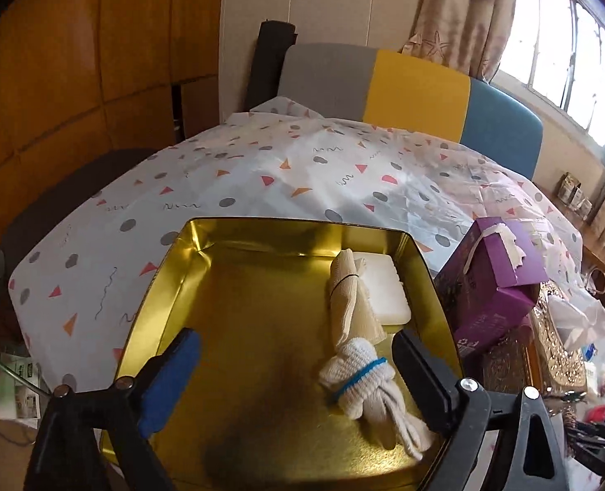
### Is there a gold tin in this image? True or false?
True

